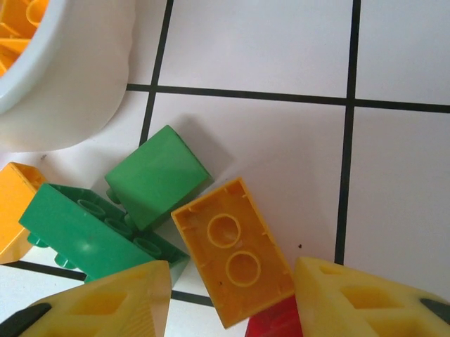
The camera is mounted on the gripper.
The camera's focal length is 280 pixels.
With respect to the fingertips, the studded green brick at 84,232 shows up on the left side of the frame.
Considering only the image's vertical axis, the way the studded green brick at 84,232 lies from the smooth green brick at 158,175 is down.
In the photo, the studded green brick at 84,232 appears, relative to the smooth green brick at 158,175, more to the left.
